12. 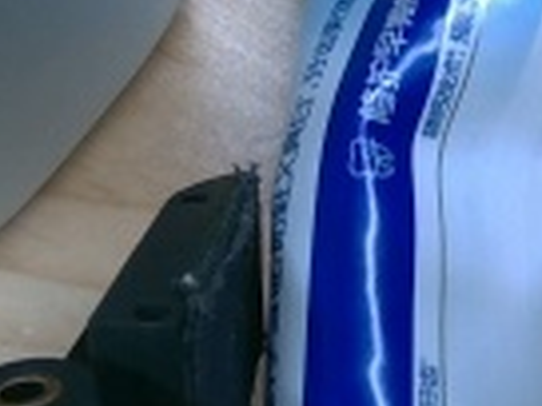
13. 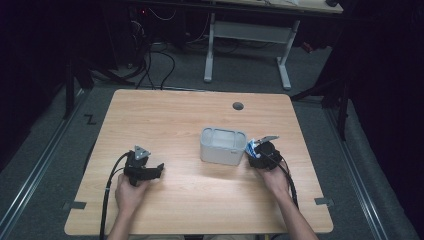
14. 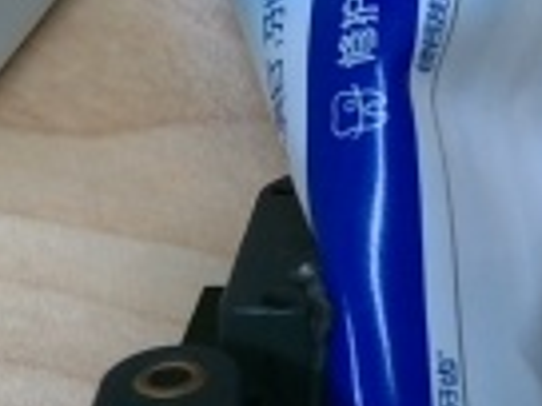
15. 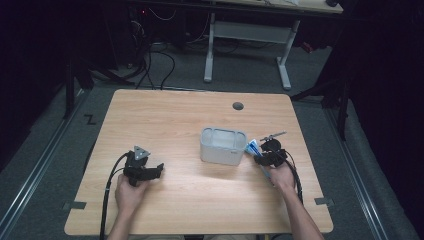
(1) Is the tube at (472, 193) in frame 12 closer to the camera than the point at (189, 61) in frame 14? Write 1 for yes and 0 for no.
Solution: 1
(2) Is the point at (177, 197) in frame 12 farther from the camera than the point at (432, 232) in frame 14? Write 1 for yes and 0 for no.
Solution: 1
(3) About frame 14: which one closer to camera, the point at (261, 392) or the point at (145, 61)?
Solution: the point at (261, 392)
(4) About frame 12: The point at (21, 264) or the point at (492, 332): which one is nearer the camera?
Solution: the point at (492, 332)
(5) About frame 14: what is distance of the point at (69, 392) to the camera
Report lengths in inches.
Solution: 5 inches
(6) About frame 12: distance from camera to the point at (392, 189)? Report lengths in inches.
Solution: 4 inches
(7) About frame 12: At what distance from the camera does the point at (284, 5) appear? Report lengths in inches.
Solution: 5 inches
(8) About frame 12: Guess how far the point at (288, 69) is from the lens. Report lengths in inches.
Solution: 5 inches
